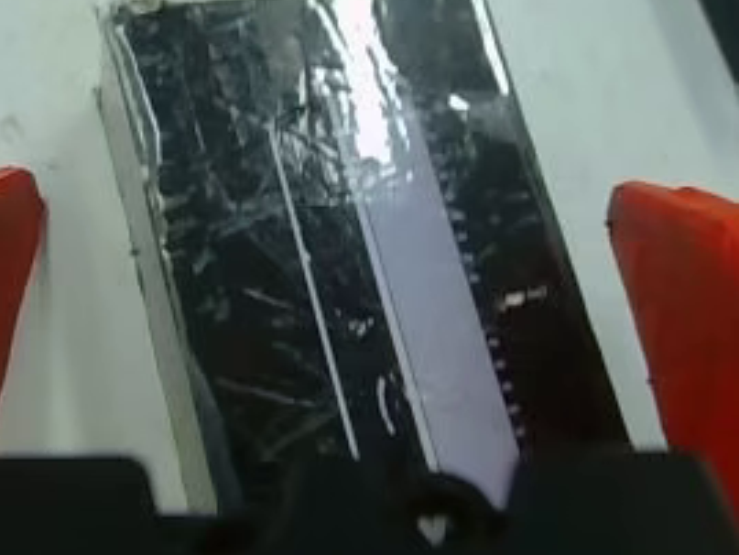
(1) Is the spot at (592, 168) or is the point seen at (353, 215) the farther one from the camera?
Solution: Between the spot at (592, 168) and the point seen at (353, 215), the greater distance from the camera belongs to the spot at (592, 168).
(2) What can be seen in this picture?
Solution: A shiny black box-like object with pale stripes lies on a white surface, with red gripper fingers at the sides and dark gripper parts along the bottom.
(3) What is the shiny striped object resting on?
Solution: A white surface
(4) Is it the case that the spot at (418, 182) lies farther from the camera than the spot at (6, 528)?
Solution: Yes.
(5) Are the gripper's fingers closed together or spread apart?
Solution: The fingers are spread apart.
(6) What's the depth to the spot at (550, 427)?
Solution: The spot at (550, 427) is at a depth of 5.0 in.
